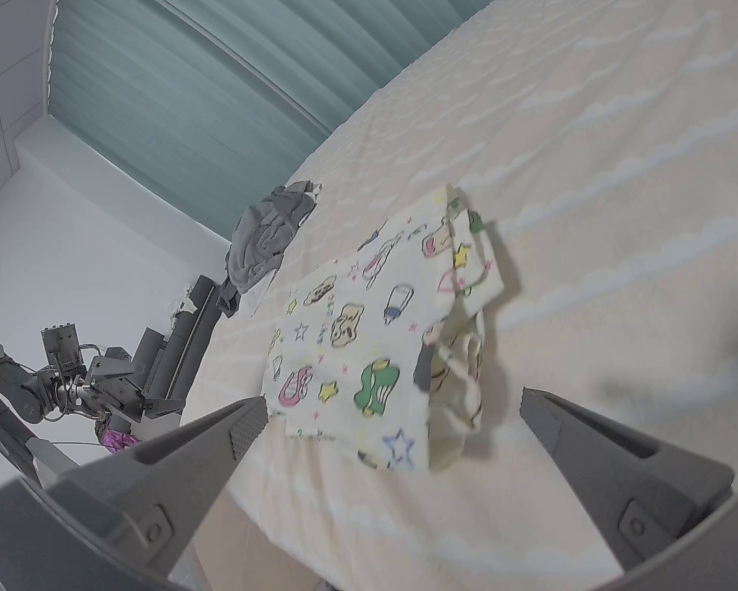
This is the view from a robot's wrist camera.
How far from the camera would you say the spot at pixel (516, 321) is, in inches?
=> About 6.6 in.
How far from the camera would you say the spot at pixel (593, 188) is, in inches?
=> About 6.0 in.
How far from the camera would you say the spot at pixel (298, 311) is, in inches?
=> About 13.4 in.
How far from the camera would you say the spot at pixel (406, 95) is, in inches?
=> About 24.8 in.
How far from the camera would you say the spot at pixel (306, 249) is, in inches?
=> About 22.5 in.
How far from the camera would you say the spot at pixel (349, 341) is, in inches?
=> About 9.7 in.
